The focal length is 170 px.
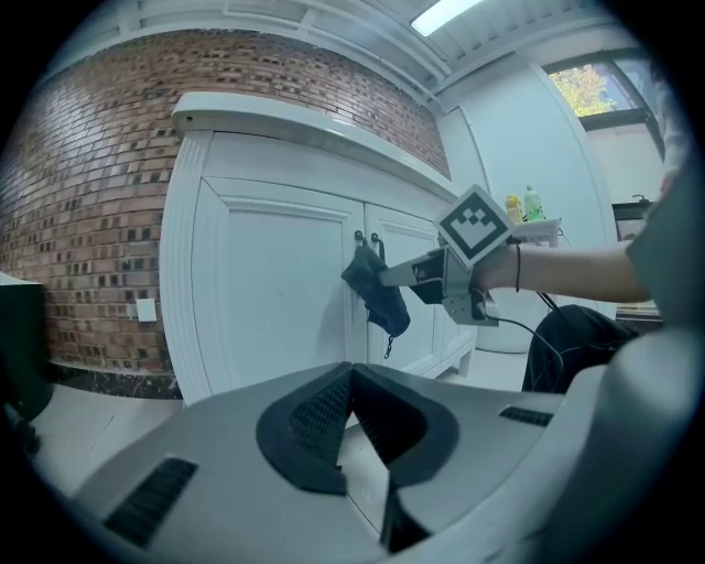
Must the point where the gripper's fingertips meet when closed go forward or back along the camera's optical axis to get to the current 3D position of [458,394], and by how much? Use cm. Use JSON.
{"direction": "back", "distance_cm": 5.1}

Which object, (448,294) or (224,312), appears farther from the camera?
(224,312)

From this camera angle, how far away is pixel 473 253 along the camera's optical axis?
0.141m

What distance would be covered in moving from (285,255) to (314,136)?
0.220 metres

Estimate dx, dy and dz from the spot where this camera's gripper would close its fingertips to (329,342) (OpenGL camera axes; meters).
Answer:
(-0.049, -0.064, -0.185)

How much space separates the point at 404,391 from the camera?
0.068 meters

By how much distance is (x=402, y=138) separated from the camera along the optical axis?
111.8cm

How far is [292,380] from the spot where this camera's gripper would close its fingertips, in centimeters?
5.1

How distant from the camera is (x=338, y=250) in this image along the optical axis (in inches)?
11.99

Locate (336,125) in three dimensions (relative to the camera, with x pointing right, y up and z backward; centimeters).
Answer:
(-2.8, 28.3, -24.0)

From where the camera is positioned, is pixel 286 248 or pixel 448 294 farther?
pixel 286 248

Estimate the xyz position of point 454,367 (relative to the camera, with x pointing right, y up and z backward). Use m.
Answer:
(0.552, -0.480, -0.750)

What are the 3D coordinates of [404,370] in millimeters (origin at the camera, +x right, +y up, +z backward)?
(141, -246, -399)

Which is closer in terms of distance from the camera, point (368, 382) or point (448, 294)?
point (368, 382)

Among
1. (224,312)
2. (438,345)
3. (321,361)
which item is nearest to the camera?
(224,312)

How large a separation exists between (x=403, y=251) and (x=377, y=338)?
0.701 ft

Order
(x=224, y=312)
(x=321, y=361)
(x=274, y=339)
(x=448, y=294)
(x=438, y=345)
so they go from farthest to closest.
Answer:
(x=438, y=345)
(x=321, y=361)
(x=274, y=339)
(x=224, y=312)
(x=448, y=294)

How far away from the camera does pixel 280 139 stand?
230mm

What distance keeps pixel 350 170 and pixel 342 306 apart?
27.9 centimetres

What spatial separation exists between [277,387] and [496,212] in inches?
8.55

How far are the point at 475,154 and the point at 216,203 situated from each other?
219.5 cm

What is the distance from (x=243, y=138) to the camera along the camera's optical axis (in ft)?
0.655

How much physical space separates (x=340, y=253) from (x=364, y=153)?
217 mm

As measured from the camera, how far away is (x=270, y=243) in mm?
241

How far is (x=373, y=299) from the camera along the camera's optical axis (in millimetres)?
266

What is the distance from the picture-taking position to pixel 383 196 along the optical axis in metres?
0.355

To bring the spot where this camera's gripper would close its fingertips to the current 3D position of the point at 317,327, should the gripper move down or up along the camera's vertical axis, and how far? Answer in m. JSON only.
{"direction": "down", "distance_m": 0.033}
